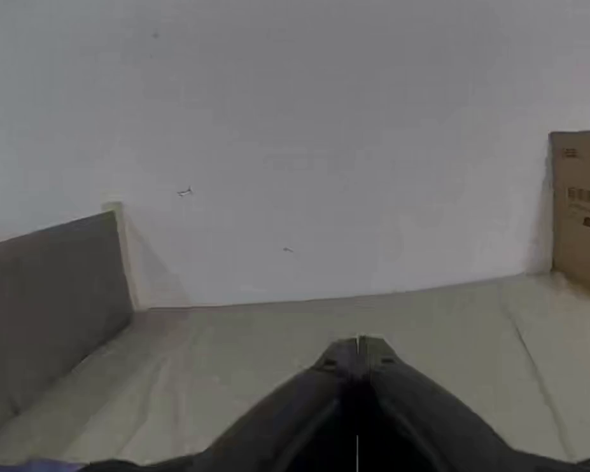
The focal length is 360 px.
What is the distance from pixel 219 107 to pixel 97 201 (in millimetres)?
571

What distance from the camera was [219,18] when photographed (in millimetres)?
1027

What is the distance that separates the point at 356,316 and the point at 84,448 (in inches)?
29.94

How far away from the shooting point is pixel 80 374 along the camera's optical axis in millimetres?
796

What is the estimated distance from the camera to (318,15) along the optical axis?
990mm

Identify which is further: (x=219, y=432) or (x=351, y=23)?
(x=351, y=23)

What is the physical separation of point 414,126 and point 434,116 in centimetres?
7.4

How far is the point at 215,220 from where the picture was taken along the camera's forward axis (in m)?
1.175

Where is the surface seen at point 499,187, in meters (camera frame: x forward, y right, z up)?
(1.046, 0.664, 0.149)

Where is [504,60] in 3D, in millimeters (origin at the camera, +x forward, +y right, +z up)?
(944, 671, 566)

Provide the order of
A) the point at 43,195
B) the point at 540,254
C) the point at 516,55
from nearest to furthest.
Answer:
the point at 516,55
the point at 540,254
the point at 43,195

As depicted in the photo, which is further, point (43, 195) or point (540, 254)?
point (43, 195)

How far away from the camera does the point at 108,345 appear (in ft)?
3.173

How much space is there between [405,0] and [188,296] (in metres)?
1.229

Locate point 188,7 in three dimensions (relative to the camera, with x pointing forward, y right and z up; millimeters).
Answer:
(1030, -390, 748)

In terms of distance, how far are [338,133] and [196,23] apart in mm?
608

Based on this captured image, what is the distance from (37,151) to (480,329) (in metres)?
1.633

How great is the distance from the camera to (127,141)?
1.152 m

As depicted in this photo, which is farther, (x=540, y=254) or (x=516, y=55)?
(x=540, y=254)

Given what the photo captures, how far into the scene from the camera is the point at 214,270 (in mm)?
1212

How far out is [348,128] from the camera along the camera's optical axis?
1.064m

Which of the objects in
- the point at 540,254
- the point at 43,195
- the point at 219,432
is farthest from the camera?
the point at 43,195

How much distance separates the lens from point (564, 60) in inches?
35.39
